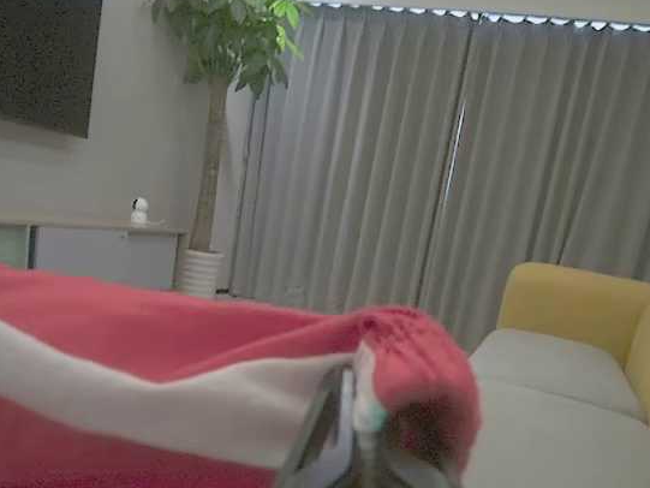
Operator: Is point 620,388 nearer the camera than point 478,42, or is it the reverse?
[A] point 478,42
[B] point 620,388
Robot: B
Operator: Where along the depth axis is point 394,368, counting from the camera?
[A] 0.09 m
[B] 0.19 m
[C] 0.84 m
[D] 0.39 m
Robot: A
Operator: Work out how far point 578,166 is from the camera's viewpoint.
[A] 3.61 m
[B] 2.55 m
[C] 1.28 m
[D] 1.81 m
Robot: A
